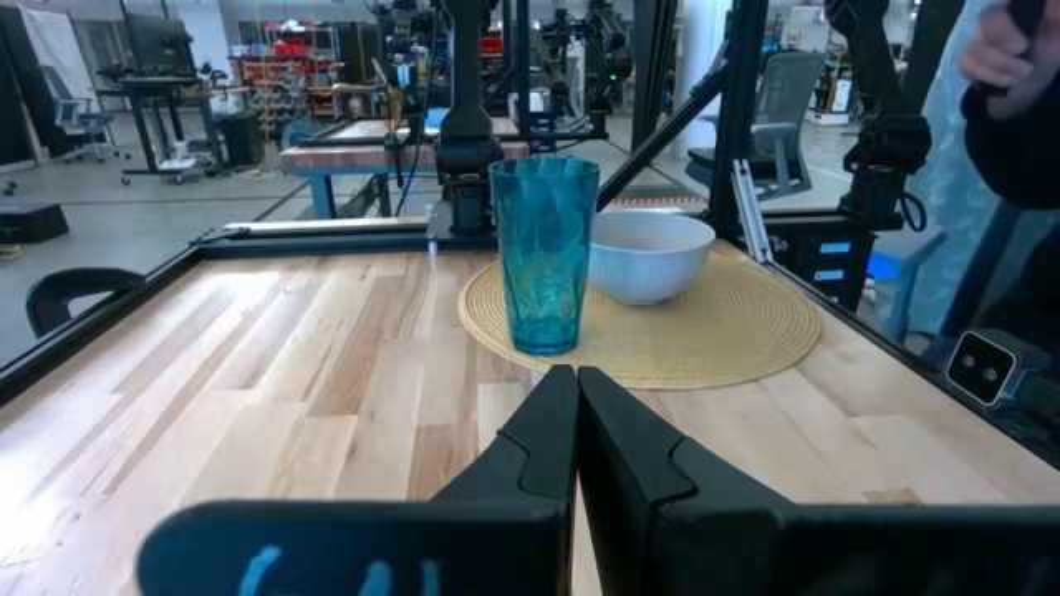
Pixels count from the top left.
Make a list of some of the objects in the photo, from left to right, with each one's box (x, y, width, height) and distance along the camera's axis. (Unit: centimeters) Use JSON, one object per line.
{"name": "black chair", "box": [26, 268, 120, 70], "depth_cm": 53.8}
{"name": "gray office chair", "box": [40, 65, 79, 97], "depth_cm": 427.8}
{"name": "black standing desk", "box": [96, 76, 128, 99], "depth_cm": 397.6}
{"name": "black computer monitor", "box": [126, 13, 69, 63], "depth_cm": 401.7}
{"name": "red storage bin", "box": [273, 40, 35, 16], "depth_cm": 427.0}
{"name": "round woven placemat", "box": [459, 253, 363, 136], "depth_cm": 53.2}
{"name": "blue glass cup", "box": [490, 157, 110, 199], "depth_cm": 41.5}
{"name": "white bowl", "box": [588, 210, 128, 95], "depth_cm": 51.6}
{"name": "gray office chair", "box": [686, 51, 139, 149], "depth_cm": 286.2}

